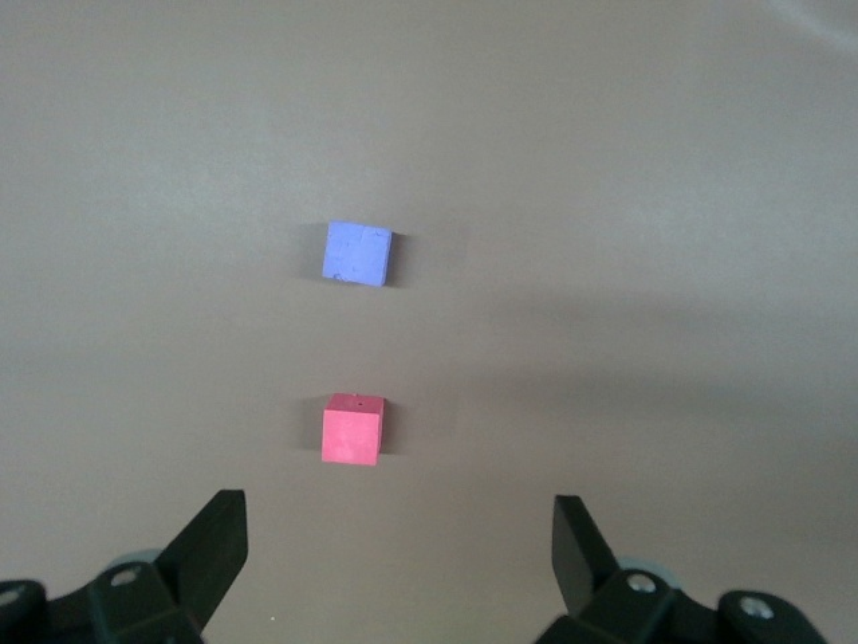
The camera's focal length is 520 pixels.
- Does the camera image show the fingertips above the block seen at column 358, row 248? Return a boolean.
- False
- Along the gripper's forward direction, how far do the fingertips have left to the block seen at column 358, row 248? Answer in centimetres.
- 37.5 centimetres
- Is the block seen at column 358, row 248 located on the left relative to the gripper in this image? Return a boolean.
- True
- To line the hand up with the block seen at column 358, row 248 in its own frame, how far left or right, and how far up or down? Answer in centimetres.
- 6.6 centimetres to the left, 11.0 centimetres up
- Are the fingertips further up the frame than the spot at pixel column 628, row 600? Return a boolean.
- True
